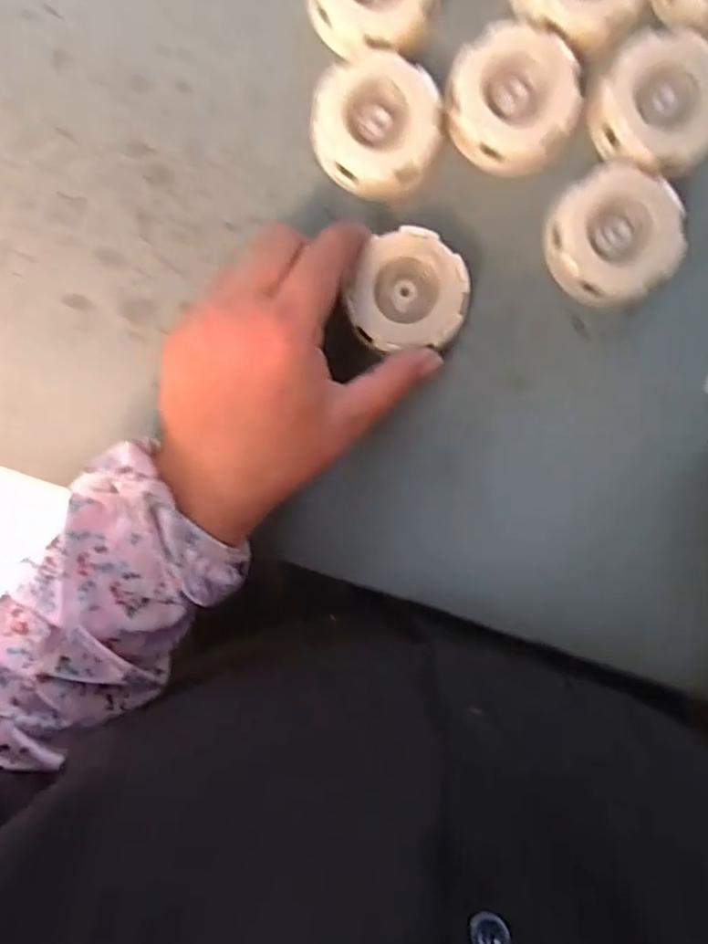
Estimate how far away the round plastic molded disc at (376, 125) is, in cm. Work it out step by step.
Endpoints: (379, 50), (379, 201)
Actual size ≈ 7.4 cm
Size in pixels = 201 - 50 = 151 px
Focal length ≈ 670 px
Distance from the camera = focal length · actual size / size in pixels = 670 · 7.4 / 151 = 32.8 cm
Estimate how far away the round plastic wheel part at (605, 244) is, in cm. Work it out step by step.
Endpoints: (541, 239), (686, 239)
Actual size ≈ 7.1 cm
Size in pixels = 686 - 541 = 145 px
Distance from the camera = focal length · actual size / size in pixels = 670 · 7.1 / 145 = 32.8 cm
